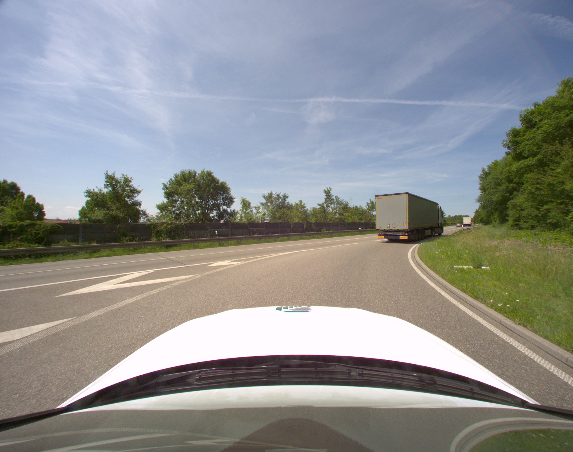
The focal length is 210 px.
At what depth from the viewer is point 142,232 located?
15.5 m

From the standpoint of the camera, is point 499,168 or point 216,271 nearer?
point 216,271

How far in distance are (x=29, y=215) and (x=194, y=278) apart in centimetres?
3608

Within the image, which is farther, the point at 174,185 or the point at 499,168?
the point at 499,168

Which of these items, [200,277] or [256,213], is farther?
[256,213]

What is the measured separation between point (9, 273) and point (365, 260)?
14371 millimetres

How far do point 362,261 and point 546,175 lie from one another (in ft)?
62.4

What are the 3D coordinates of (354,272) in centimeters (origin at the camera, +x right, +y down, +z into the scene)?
(208, 155, 700)

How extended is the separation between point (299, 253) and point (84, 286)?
8.47 meters

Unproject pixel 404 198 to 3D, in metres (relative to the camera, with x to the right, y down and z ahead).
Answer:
(8.72, -2.00, 16.37)

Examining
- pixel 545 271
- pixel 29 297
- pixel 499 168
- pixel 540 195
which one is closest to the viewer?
pixel 29 297

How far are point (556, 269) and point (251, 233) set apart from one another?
19550 mm

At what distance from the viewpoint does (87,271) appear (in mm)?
8068

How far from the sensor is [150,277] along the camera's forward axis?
6.56m

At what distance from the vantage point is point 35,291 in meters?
5.34

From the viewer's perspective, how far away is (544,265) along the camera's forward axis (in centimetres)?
551

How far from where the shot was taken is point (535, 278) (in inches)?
219

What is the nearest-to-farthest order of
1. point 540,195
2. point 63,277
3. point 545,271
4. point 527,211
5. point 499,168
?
point 545,271, point 63,277, point 540,195, point 527,211, point 499,168

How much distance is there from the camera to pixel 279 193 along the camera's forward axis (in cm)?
3024

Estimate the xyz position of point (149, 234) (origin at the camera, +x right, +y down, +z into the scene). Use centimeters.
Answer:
(-1037, 68, 1583)

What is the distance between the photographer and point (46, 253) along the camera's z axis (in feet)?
37.4

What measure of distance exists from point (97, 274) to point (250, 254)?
6.27 meters

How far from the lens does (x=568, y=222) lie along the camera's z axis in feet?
40.3
